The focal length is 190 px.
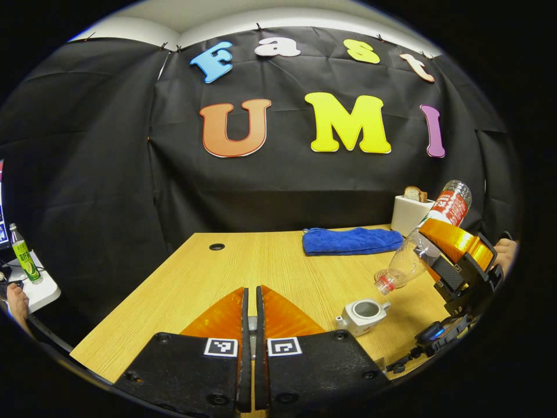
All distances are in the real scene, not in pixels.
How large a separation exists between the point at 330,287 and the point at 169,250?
705 mm

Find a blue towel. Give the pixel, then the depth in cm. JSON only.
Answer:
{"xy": [352, 240], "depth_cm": 54.1}

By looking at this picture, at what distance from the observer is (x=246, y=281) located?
0.382m

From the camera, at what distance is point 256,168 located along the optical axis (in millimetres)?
671

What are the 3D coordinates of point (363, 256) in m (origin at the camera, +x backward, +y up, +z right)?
(-0.495, -0.155, 0.256)

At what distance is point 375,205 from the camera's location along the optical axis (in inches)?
26.96

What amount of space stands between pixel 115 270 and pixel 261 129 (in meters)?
0.841

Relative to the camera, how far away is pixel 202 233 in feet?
2.293

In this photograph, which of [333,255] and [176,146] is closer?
[333,255]

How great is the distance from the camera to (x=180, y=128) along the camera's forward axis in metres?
0.636

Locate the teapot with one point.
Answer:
[364,314]

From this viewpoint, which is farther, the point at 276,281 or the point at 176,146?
the point at 176,146

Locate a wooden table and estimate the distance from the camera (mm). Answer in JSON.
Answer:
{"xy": [209, 279], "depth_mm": 375}

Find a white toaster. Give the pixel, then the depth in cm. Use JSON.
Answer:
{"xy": [408, 214], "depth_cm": 56.0}

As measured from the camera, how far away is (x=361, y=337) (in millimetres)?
201

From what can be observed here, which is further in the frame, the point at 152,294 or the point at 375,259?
the point at 375,259

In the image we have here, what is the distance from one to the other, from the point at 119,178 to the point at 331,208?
2.701 feet

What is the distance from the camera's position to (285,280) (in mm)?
393

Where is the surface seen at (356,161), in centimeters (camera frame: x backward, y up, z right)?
(-64.6, 20.2, 30.2)

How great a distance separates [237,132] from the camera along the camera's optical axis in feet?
2.157

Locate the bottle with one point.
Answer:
(423, 244)

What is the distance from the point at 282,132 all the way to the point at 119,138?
0.648 metres
